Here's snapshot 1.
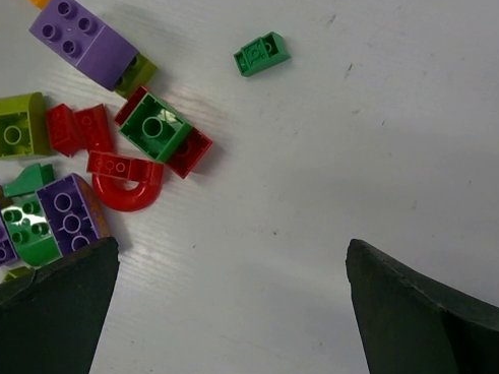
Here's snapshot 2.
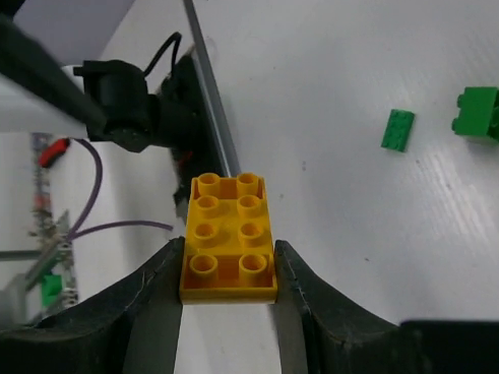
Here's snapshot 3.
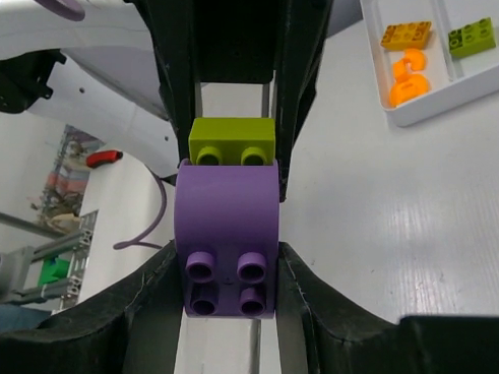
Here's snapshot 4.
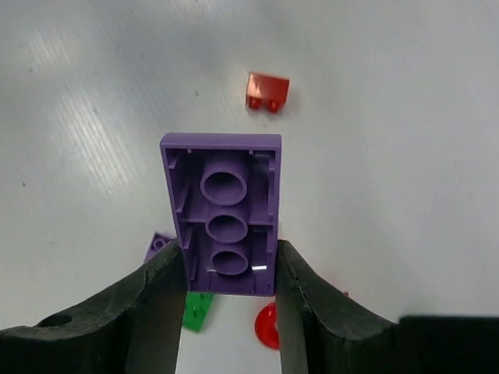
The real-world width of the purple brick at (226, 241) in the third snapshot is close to 3.2 centimetres.
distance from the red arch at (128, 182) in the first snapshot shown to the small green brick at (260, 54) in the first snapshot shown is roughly 12.9 centimetres
